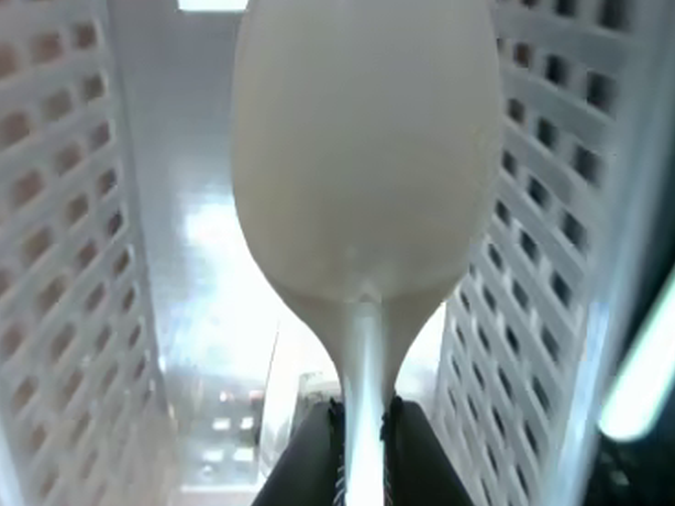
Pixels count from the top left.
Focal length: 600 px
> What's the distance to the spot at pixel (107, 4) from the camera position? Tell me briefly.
16.3 cm, roughly.
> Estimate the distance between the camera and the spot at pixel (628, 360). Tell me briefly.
About 21.1 cm.
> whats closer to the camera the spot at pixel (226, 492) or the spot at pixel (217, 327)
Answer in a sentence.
The spot at pixel (217, 327) is the nearer one.
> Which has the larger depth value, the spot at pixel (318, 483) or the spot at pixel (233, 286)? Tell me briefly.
Farther: the spot at pixel (233, 286)
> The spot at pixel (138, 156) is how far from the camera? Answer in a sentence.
I'd estimate 18.4 cm.
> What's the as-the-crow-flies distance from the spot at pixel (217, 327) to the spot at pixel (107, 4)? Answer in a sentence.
They're about 10.9 cm apart.
